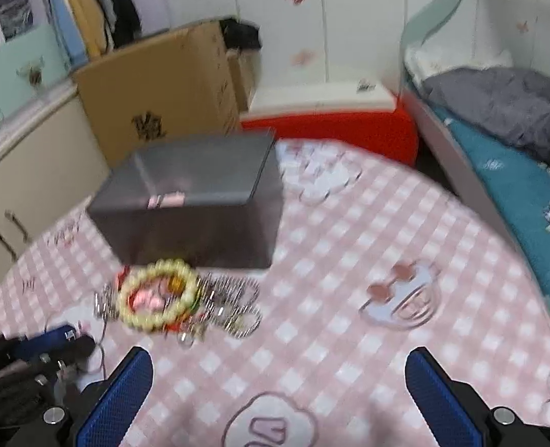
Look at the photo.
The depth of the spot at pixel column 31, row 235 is 67.1cm.
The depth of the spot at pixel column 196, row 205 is 19.6cm.
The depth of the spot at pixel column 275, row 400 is 16.0cm.
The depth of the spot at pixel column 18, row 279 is 27.3cm.
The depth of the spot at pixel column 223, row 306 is 21.4cm.
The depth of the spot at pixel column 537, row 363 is 13.9cm.
